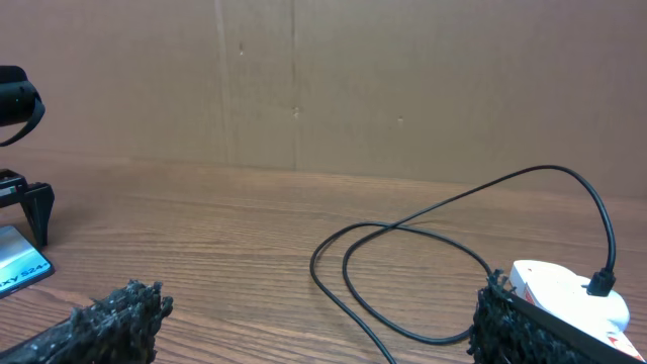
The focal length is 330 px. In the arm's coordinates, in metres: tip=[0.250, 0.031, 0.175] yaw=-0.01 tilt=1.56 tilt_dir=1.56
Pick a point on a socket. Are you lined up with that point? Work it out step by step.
Socket: pixel (552, 288)
Going straight down, the gripper lands: below the picture
Error right in the picture ≈ 0.201 m
Error up in the picture ≈ 0.146 m
Picture right, in the arm's axes = (cos(yaw), sin(yaw)) = (cos(-0.01), sin(-0.01)) = (1.000, -0.010)
Picture up, in the arm's axes = (-sin(yaw), cos(yaw)) = (0.010, 1.000)
Move = error right × picture right + error up × picture up = 0.201 × (1.000, -0.010) + 0.146 × (0.010, 1.000) = (0.202, 0.144) m
Target = tip + move = (0.250, 0.031) + (0.202, 0.144) = (0.452, 0.175) m
Length of the move = √(0.202² + 0.144²) = 0.248 m
Lined up (within 0.02 m)? 0.248 ≥ 0.02, so no
